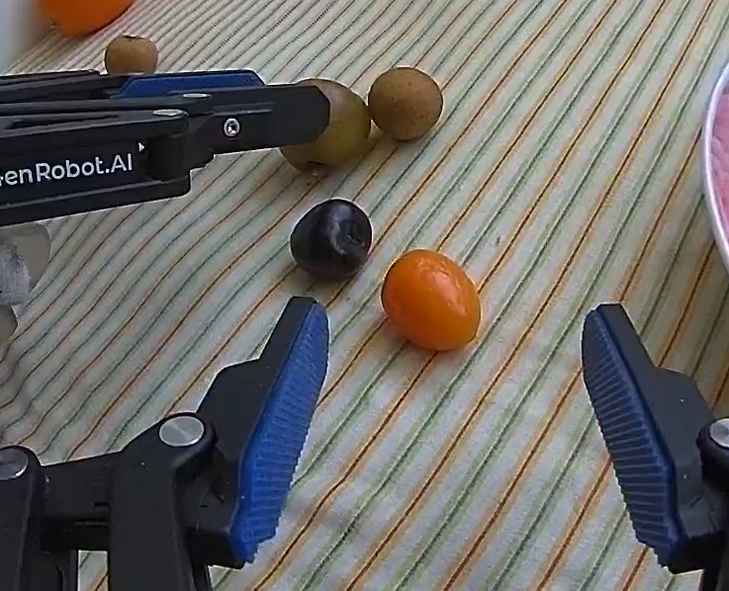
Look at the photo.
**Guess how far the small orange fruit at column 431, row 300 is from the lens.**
15.6 cm

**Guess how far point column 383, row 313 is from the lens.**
17.8 cm

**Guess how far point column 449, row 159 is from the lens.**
19.9 cm

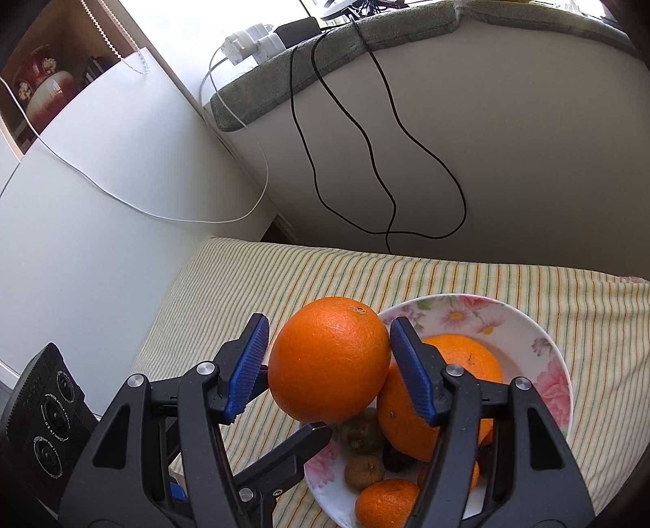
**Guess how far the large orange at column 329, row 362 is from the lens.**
9.6 cm

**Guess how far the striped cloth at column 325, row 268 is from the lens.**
25.4 cm

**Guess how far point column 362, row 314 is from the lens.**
11.1 cm

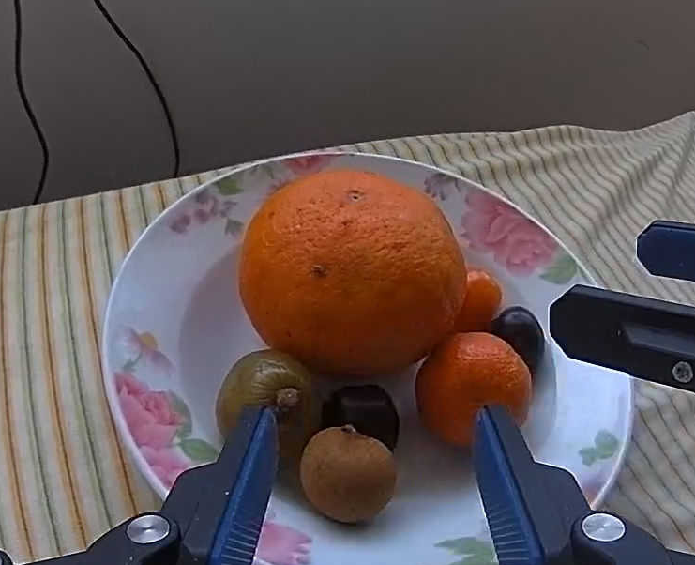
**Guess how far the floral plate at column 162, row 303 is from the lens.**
18.5 cm

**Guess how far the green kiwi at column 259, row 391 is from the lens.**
15.2 cm

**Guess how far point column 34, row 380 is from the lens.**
18.3 cm

